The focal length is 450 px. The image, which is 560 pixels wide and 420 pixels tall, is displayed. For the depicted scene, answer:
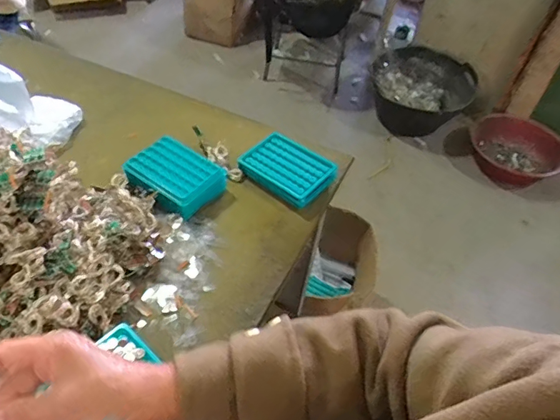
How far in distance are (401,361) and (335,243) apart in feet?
3.25

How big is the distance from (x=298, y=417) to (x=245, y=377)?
0.176 feet

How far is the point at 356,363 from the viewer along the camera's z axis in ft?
1.19

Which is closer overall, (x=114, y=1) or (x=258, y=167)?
(x=258, y=167)

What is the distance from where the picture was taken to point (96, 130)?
2.553 feet

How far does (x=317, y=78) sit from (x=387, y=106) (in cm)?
46.8

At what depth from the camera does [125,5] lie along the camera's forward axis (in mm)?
2369

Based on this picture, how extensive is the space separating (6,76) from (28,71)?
0.993 ft

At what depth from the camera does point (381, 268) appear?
1708 millimetres

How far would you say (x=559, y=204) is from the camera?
1673 mm

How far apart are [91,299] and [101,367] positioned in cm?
20.3

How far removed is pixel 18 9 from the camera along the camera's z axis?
4.508ft

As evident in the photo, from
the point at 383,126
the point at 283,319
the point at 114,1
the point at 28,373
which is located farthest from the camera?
the point at 114,1

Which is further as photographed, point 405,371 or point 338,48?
point 338,48

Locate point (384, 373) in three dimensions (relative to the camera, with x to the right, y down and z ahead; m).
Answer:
(0.081, 0.127, 0.359)

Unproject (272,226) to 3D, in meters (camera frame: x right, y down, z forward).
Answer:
(-0.011, 0.024, 0.659)

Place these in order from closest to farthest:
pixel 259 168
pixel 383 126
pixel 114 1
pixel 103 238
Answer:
pixel 103 238, pixel 259 168, pixel 383 126, pixel 114 1

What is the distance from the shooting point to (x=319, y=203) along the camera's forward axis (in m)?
0.70

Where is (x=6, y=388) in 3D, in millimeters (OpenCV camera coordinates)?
(-198, 129, 317)

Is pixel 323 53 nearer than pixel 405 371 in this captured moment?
No

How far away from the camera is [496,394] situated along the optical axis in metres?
0.24

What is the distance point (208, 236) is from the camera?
631mm

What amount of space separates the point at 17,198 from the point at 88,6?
2.11m
